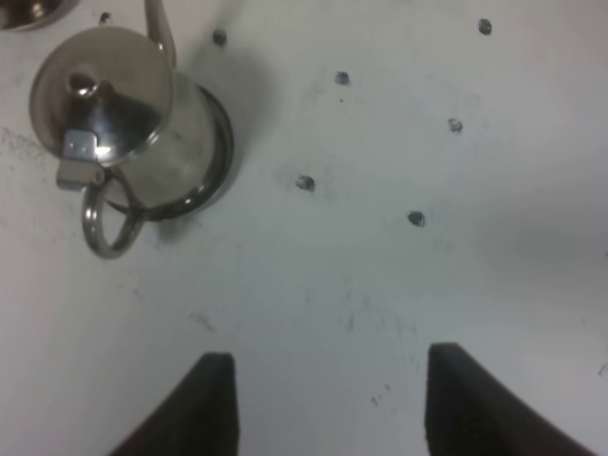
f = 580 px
the spot at pixel (140,213) z-depth - 33.5 cm
d(the spot at pixel (503,335), the spot at pixel (272,105)) - 19.7 cm
the spot at pixel (402,193) distance to camera - 35.1 cm
camera depth of the spot at pixel (503,335) - 32.9 cm
the spot at pixel (301,250) z-depth - 35.1 cm
the spot at pixel (385,190) z distance from camera - 35.2 cm
